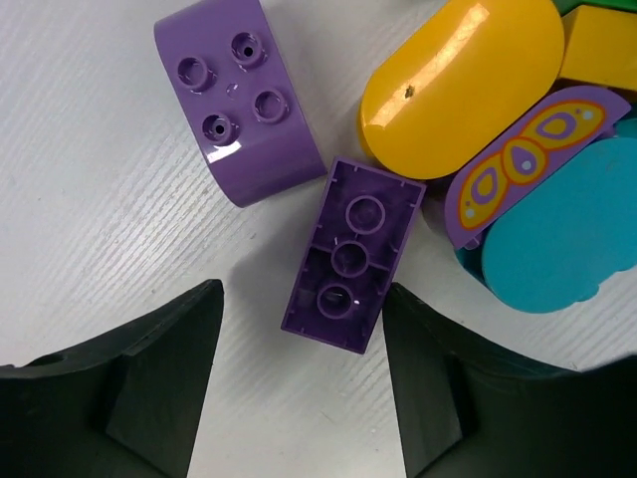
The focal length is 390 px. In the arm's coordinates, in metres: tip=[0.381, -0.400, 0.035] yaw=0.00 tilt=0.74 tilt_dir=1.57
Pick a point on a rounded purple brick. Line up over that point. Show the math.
Rounded purple brick: at (239, 100)
Where the gripper would land: (300, 289)
Gap right in the image ≈ -0.015 m
Gap up in the image ≈ 0.062 m
Image right, in the arm's axes = (cos(yaw), sin(yaw)) = (cos(0.00), sin(0.00)) = (1.000, 0.000)
Image up, in the arm's axes = (-sin(yaw), cos(yaw)) = (0.000, 1.000)
Move = gap right × image right + gap up × image up = -0.015 × (1.000, 0.000) + 0.062 × (0.000, 1.000) = (-0.015, 0.062) m
Goal = tip + move = (0.381, -0.400) + (-0.015, 0.062) = (0.366, -0.338) m
Length of the move = √((-0.015)² + 0.062²) = 0.064 m
Lined up to begin with (within 0.02 m)? 0.064 ≥ 0.02, so no
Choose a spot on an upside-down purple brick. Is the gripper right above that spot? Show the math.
Upside-down purple brick: at (353, 254)
Where the gripper would land: (300, 289)
Gap right in the image ≈ 0.019 m
Gap up in the image ≈ 0.016 m
Image right, in the arm's axes = (cos(yaw), sin(yaw)) = (cos(0.00), sin(0.00)) = (1.000, 0.000)
Image up, in the arm's axes = (-sin(yaw), cos(yaw)) = (0.000, 1.000)
Move = gap right × image right + gap up × image up = 0.019 × (1.000, 0.000) + 0.016 × (0.000, 1.000) = (0.019, 0.016) m
Goal = tip + move = (0.381, -0.400) + (0.019, 0.016) = (0.400, -0.384) m
Length of the move = √(0.019² + 0.016²) = 0.025 m
Lined up (within 0.02 m)? 0.025 ≥ 0.02, so no
